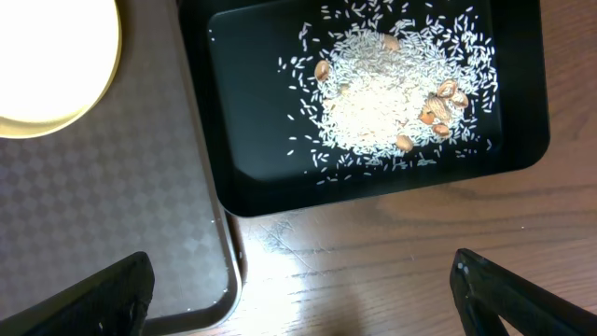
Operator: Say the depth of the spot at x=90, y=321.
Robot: 0.071 m.
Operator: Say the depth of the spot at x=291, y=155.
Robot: 0.279 m.
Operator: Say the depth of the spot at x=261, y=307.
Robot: 0.302 m.
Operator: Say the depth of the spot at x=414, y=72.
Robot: 0.268 m.
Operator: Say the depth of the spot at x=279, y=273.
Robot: 0.297 m.
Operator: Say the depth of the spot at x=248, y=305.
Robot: 0.302 m.
